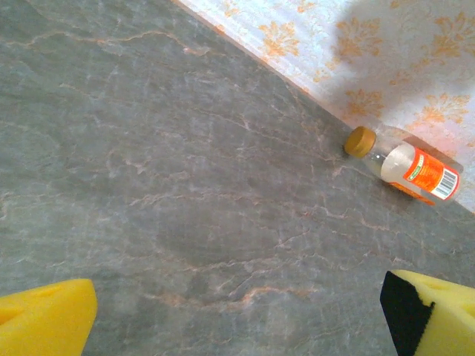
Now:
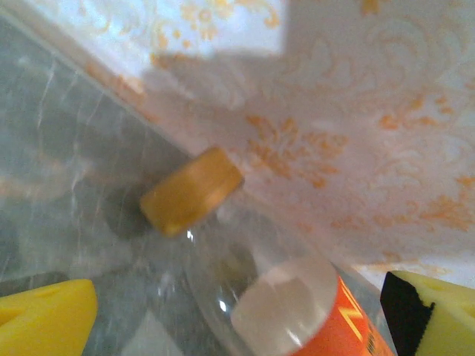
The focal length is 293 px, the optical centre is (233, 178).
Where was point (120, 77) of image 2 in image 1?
[216, 25]
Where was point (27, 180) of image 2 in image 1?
[193, 50]
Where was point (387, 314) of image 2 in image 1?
on the gripper
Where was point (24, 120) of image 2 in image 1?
[191, 35]
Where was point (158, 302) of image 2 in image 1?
[233, 91]
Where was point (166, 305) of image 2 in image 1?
[236, 93]
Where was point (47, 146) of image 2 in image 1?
[197, 42]
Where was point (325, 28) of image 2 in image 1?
out of view
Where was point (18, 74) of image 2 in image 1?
[189, 24]
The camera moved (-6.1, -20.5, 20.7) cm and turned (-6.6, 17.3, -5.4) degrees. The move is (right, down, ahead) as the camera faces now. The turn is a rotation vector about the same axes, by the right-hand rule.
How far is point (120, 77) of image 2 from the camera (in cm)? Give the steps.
Same point in image 1: (216, 25)
Lens distortion: small
Corrected for the turn = (216, 25) rotated by (6.6, -17.3, 5.4) degrees = (137, -38)
Shift in y = -38 - 77 = -115 px
Pixels from centre = -38 - 178 = -216 px
Depth = (focal length · move down - pixels from centre · move ahead) / shift = (293 · (-20.5) - (-216) · 20.7) / (-115) = (-6006.5 - (-4471.2)) / (-115) = -1535.3 / (-115) = 13.4 cm
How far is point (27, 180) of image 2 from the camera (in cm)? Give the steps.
Same point in image 1: (193, 50)
Lens distortion: small
Corrected for the turn = (193, 50) rotated by (6.6, -17.3, 5.4) degrees = (107, -15)
Shift in y = -15 - 180 = -195 px
Pixels from centre = -15 - 178 = -193 px
Depth = (focal length · move down - pixels from centre · move ahead) / shift = (293 · (-20.5) - (-193) · 20.7) / (-195) = (-6006.5 - (-3995.1)) / (-195) = -2011.4 / (-195) = 10.3 cm
